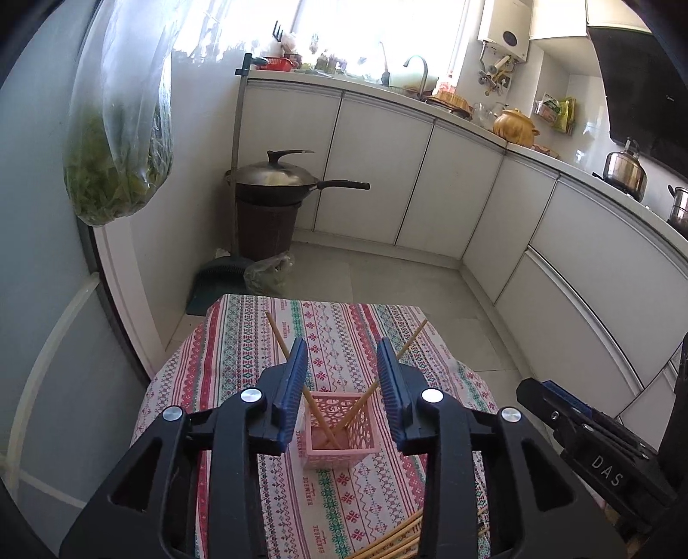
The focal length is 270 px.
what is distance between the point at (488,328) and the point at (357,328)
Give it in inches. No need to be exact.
33
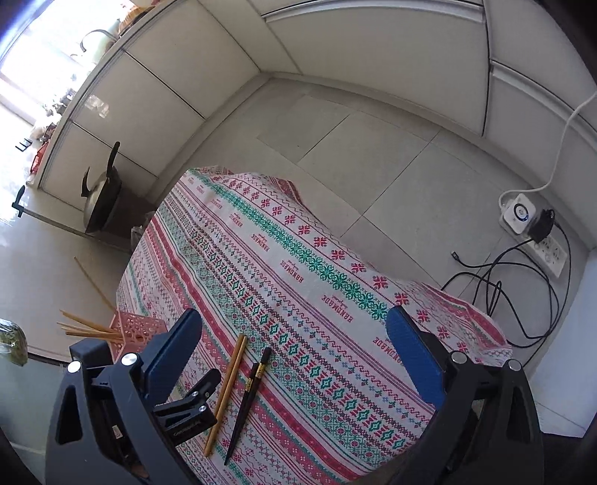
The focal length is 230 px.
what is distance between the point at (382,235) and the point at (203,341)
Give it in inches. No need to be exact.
17
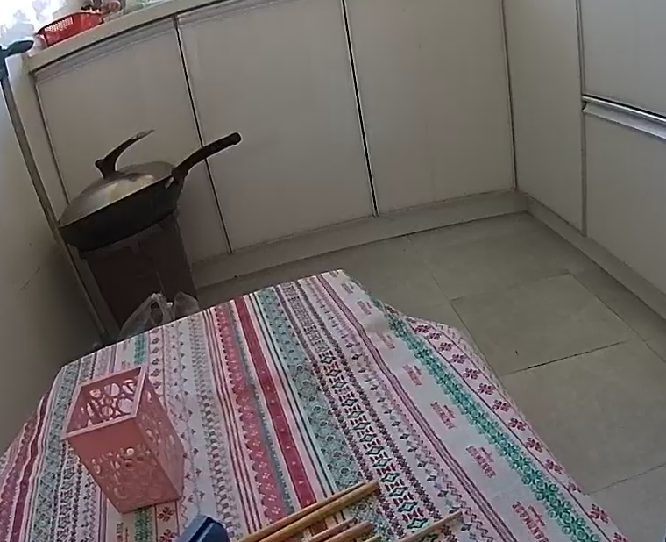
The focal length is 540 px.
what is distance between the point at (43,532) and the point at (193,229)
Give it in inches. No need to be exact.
41
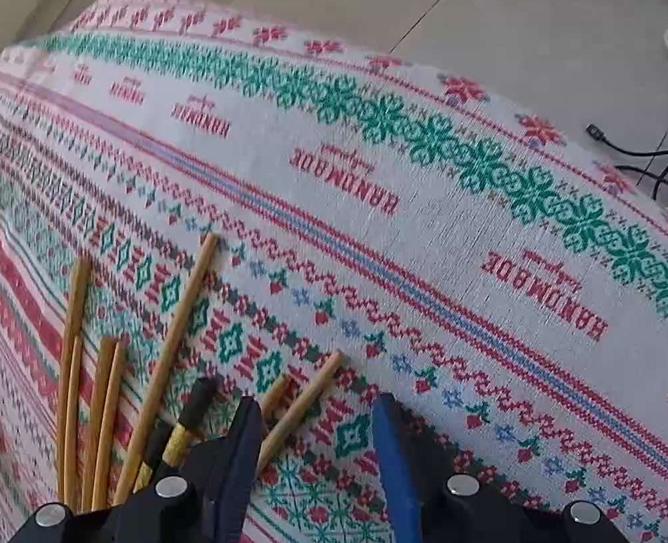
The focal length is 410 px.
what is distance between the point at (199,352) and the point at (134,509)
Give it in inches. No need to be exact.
3
